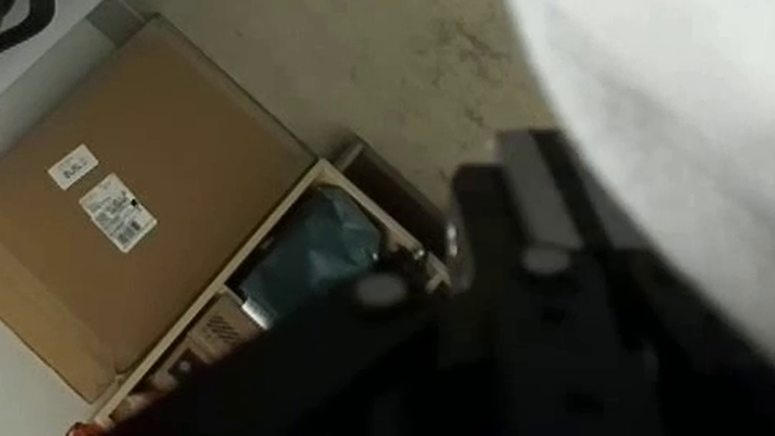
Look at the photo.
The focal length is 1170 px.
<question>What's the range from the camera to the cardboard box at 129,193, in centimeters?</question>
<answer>230.5cm</answer>
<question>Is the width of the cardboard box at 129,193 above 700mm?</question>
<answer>No</answer>
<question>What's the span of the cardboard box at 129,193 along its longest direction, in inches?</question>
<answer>26.3in</answer>
